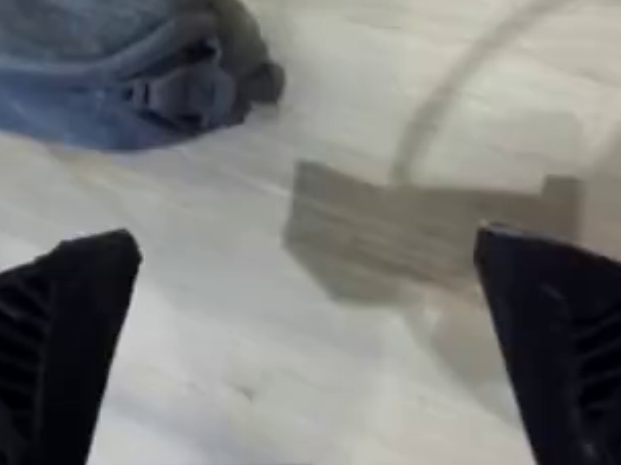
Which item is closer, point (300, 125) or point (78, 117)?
point (78, 117)

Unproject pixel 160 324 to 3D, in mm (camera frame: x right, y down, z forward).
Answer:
(-68, 42, 343)

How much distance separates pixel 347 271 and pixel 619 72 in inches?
4.88

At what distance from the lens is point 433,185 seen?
0.280m

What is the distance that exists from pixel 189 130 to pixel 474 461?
171 mm

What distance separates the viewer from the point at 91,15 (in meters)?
0.253

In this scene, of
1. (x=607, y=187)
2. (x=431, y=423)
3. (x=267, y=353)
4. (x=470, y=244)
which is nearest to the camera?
(x=607, y=187)

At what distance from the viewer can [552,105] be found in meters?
0.257

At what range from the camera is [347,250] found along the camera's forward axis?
0.983ft

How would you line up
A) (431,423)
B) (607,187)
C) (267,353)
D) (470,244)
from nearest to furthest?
(607,187), (470,244), (431,423), (267,353)

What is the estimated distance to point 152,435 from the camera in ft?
1.179

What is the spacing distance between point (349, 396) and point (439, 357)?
4.4 centimetres

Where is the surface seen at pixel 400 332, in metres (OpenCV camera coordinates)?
(0.036, 0.040, 0.300)

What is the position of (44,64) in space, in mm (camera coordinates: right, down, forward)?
(-87, -55, 242)

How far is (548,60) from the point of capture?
254 millimetres

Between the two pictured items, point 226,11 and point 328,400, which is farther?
point 328,400

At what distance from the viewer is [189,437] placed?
35.2 cm

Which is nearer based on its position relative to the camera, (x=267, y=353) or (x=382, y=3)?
(x=382, y=3)

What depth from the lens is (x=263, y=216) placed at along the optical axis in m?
0.310

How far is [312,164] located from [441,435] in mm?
120

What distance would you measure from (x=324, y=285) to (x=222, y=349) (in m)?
0.060

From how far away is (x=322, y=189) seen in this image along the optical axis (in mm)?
297

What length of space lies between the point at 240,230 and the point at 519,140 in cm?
11.9
